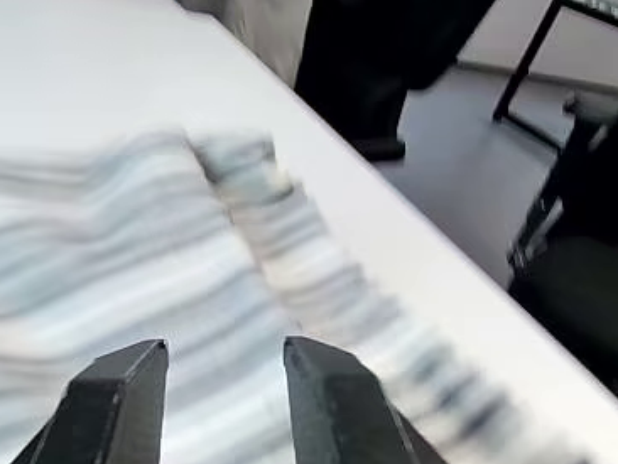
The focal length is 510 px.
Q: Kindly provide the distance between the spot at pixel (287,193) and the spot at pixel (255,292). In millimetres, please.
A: 87
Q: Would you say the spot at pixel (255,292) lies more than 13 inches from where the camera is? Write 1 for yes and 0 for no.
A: 0
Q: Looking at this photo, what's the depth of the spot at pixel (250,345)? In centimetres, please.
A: 16.8
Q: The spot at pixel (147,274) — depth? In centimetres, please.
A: 18.1
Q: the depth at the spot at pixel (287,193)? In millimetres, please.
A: 258
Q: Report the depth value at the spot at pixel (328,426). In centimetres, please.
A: 6.5
